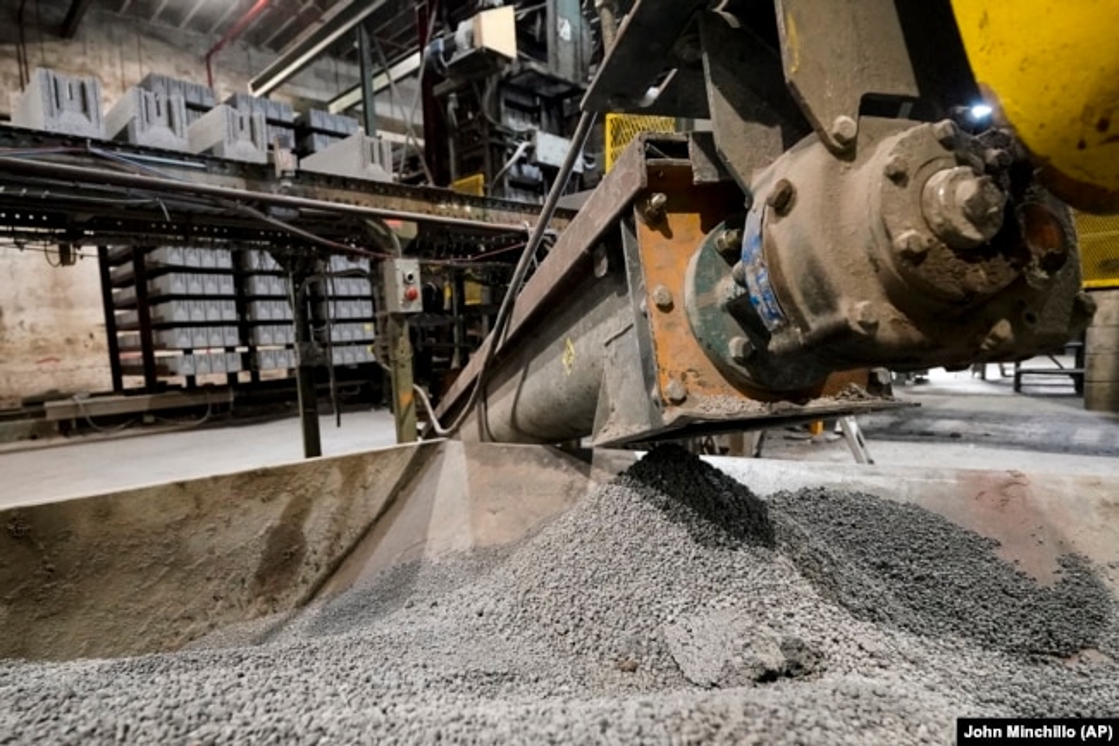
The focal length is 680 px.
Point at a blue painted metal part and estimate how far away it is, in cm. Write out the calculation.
Location: (760, 274)
Opposite edges: (748, 214), (772, 331)
Apparent size = sqrt((772 - 748)^2 + (331 - 214)^2) = 119 px
Real size ≈ 15.1 cm
Distance = focal length * real size / apparent size = 680 * 15.1 / 119 = 86.3 cm
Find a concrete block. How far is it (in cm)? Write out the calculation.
Location: (353, 159)
Opposite edges: (300, 161), (391, 157)
Apparent size = sqrt((391 - 300)^2 + (161 - 157)^2) = 91 px
Real size ≈ 35.9 cm
Distance = focal length * real size / apparent size = 680 * 35.9 / 91 = 268.3 cm
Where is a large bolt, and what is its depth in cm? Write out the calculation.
Location: (963, 207)
Opposite edges: (925, 183), (997, 230)
Apparent size = sqrt((997 - 925)^2 + (230 - 183)^2) = 86 px
Real size ≈ 9.3 cm
Distance = focal length * real size / apparent size = 680 * 9.3 / 86 = 73.5 cm
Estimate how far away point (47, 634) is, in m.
1.305
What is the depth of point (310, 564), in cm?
157.7
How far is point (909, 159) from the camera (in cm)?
75.6
